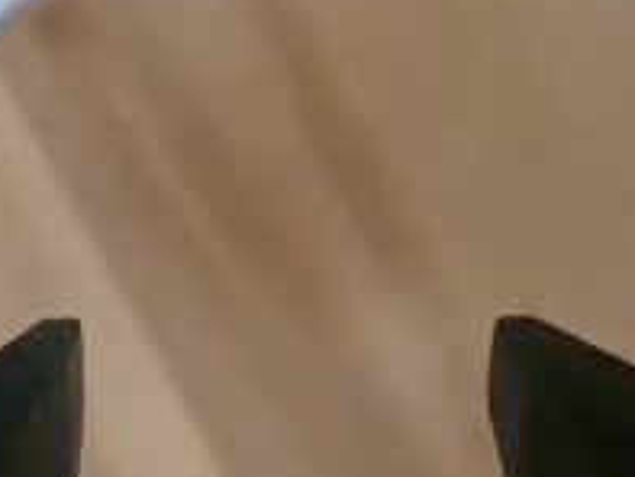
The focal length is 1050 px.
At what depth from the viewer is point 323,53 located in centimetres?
18.3

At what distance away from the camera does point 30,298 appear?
19.4cm

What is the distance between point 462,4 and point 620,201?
0.141 feet

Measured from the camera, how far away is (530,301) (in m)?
0.190

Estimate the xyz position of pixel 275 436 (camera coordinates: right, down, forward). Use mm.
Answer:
(-8, 37, 197)

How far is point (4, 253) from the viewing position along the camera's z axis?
0.193 m

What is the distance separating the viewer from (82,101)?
18.7cm

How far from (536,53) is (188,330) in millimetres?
79

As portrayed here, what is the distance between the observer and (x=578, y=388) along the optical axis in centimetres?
9.0

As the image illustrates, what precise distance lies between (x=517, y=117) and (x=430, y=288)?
0.110ft

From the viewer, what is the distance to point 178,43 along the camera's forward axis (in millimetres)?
184

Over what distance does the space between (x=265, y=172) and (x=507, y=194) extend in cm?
4.2

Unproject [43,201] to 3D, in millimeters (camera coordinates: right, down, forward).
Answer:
(-51, -7, 190)

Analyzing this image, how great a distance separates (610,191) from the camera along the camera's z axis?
0.607 feet

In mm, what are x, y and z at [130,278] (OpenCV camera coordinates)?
(-35, 7, 192)

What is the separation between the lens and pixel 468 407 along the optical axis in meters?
0.194
